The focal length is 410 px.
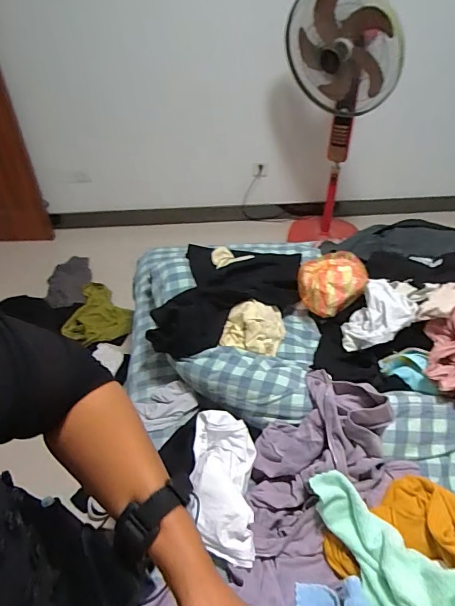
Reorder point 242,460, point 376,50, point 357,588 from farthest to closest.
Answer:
point 376,50 → point 242,460 → point 357,588

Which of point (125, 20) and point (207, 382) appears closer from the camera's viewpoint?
point (207, 382)

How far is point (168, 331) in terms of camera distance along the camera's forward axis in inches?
38.90

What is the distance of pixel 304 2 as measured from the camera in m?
1.546

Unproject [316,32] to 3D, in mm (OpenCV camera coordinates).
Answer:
(337, -1018, 1522)

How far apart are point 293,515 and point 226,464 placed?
16.4cm

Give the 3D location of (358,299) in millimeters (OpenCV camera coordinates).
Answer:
(360, -9, 1125)

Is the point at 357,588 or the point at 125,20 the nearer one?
the point at 357,588

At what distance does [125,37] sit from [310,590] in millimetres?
1469

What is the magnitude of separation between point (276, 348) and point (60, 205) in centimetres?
178.8

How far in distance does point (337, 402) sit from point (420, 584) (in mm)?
306

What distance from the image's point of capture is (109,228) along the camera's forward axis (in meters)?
2.429

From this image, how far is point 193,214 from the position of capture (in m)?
2.413

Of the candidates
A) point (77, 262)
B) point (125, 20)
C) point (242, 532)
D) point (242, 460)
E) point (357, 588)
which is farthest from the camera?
point (77, 262)

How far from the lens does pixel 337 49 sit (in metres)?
1.541

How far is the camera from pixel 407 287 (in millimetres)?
1062

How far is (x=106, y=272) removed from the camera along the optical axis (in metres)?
2.053

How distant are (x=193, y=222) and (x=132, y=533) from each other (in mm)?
2197

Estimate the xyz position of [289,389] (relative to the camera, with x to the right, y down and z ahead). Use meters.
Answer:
(0.134, 0.186, 0.886)

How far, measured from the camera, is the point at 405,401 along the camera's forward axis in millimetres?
873

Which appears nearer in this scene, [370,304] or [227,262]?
[370,304]

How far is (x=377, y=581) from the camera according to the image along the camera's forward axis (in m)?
0.696

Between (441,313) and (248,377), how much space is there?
1.544 feet
